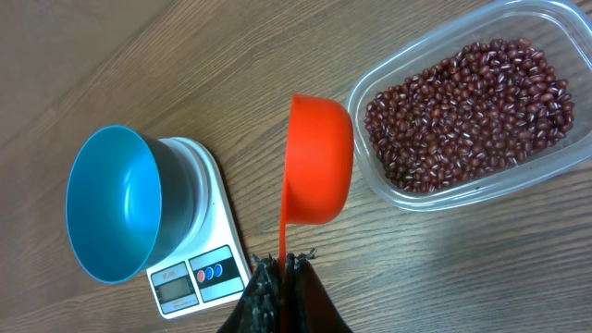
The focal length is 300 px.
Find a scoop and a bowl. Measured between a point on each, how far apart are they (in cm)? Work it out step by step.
Scoop: at (319, 151), depth ≈ 10.0 cm
Bowl: at (551, 22), depth ≈ 19.1 cm
Offset in the image plane ≈ 17.9 cm
Depth offset = 19.1 - 10.0 = 9.1 cm
Straight-line distance = sqrt(offset in the image plane^2 + depth offset^2) = sqrt(17.9^2 + 9.1^2) = 20.1 cm
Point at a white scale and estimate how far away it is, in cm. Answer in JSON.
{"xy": [198, 280], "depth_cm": 36.1}
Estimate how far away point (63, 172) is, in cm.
55.0
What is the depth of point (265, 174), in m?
0.352
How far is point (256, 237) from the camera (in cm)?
35.1
